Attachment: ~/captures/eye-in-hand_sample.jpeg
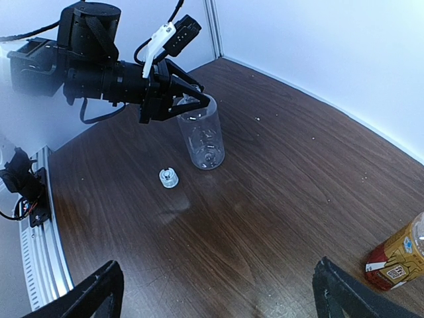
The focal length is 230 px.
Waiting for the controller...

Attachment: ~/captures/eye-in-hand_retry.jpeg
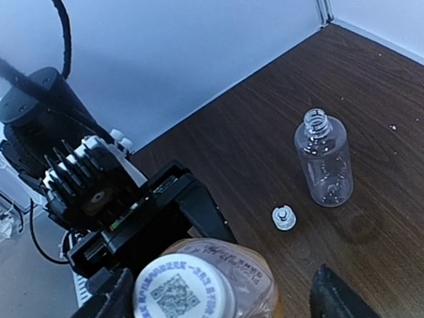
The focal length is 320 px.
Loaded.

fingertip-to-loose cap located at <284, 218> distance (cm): 38.7
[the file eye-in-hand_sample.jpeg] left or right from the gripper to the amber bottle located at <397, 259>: right
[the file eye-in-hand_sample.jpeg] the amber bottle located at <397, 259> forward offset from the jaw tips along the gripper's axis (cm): 6.2
